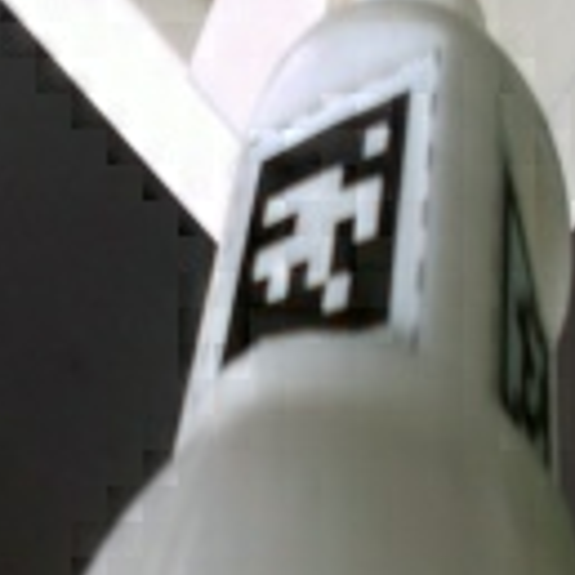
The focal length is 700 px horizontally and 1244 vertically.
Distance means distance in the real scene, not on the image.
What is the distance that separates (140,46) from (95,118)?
0.164 feet

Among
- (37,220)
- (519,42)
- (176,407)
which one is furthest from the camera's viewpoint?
(176,407)

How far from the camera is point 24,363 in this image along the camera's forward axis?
0.25 meters

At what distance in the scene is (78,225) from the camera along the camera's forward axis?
0.23 m

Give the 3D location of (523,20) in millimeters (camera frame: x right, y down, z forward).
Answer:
(42, -27, 128)

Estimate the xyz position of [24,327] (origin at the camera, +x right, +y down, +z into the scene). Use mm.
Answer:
(-93, 8, 246)

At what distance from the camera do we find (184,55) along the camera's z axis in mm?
172

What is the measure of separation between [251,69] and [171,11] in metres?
0.05

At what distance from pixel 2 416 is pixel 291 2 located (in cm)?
18.1

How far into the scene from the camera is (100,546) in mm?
283

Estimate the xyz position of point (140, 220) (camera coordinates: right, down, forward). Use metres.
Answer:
(-0.047, -0.012, 0.226)

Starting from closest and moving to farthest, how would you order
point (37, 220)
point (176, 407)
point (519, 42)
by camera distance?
point (519, 42), point (37, 220), point (176, 407)

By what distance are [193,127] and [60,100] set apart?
2.34 inches

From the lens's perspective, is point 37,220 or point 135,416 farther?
point 135,416

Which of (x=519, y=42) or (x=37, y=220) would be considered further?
(x=37, y=220)

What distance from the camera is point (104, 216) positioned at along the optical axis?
0.23m

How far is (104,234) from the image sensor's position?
0.23 meters

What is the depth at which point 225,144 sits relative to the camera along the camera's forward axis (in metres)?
0.18

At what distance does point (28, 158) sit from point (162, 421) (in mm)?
71

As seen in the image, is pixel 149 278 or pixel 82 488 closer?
pixel 149 278

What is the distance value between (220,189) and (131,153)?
0.157 ft

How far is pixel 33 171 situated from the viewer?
22.3 cm

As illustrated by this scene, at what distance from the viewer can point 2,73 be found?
0.694 ft
